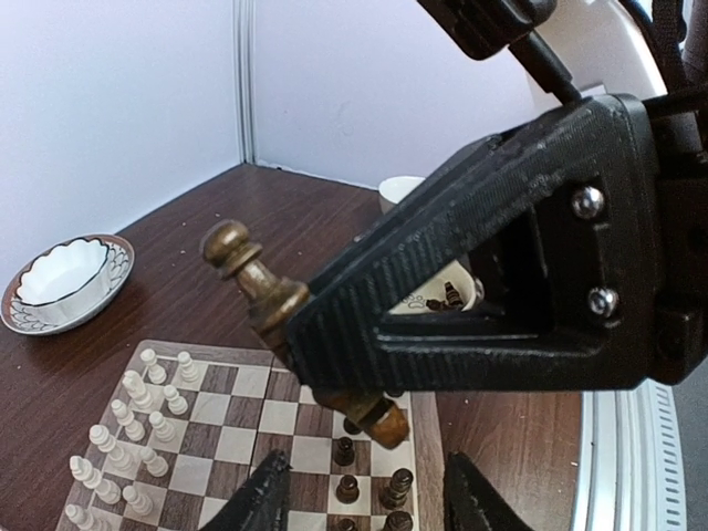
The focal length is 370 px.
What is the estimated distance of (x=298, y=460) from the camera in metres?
0.248

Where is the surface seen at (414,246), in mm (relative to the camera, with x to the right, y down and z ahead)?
(9, -5, 65)

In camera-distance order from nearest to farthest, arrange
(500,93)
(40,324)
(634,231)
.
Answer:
(634,231)
(40,324)
(500,93)

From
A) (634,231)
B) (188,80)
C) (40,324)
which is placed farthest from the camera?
(188,80)

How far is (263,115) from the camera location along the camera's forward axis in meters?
0.774

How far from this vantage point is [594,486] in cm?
24.8

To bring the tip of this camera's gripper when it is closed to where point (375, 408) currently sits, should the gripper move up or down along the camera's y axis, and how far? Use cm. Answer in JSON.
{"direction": "up", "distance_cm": 2.5}

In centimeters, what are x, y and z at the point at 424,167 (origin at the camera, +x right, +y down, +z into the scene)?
(11.5, -20.9, 68.9)

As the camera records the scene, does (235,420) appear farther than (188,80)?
No

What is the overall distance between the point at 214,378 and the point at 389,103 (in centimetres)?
56.9

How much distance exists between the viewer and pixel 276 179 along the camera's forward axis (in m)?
0.709

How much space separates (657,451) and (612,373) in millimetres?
344

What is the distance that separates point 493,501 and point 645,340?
4.8 cm

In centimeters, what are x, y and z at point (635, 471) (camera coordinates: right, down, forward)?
(25.3, 18.2, 25.1)

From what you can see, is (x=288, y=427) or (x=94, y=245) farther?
(x=94, y=245)

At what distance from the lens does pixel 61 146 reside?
16.15 inches

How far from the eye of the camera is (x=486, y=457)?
0.279 meters

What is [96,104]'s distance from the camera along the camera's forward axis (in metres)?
0.443

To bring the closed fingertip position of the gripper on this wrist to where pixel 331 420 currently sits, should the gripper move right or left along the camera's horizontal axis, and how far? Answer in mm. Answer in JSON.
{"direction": "left", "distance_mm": 27}

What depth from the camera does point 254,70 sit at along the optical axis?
0.717 m

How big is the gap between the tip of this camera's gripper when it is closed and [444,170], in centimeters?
8.5

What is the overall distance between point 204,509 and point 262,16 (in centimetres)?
83.9

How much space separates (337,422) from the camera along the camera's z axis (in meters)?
0.278

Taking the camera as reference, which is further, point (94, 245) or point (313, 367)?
point (94, 245)

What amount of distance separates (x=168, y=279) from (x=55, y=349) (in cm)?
17.5

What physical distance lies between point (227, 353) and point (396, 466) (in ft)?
0.595

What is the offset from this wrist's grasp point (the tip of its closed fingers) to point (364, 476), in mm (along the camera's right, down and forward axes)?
(-1, 90, 149)
